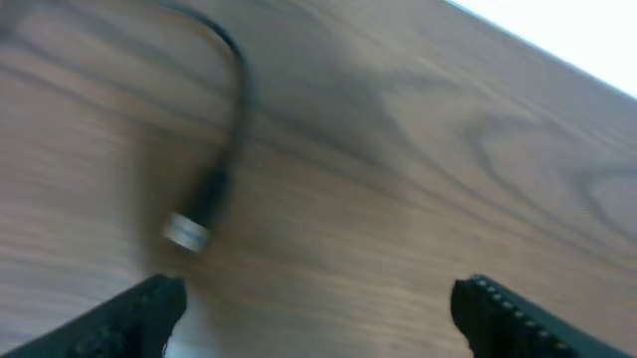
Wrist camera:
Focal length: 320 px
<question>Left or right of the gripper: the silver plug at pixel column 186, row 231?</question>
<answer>I'm going with left.</answer>
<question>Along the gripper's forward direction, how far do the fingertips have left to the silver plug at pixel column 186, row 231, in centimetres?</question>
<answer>6.0 centimetres in the pointing direction.</answer>
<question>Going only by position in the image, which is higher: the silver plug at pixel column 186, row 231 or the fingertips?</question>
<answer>In the image, the silver plug at pixel column 186, row 231 appears higher than the fingertips.</answer>
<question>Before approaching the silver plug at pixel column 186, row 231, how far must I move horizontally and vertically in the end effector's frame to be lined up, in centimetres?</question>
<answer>Move the gripper 6.5 centimetres to the left and 2.0 centimetres down.</answer>
